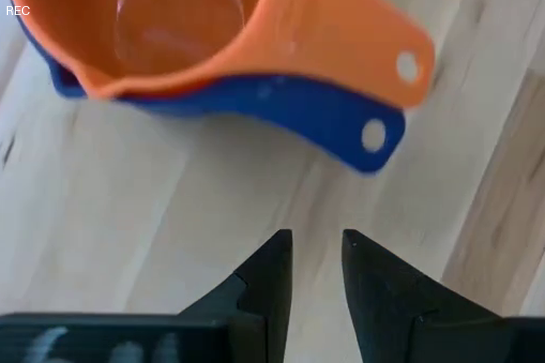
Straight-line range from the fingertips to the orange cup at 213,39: 11.0 centimeters.
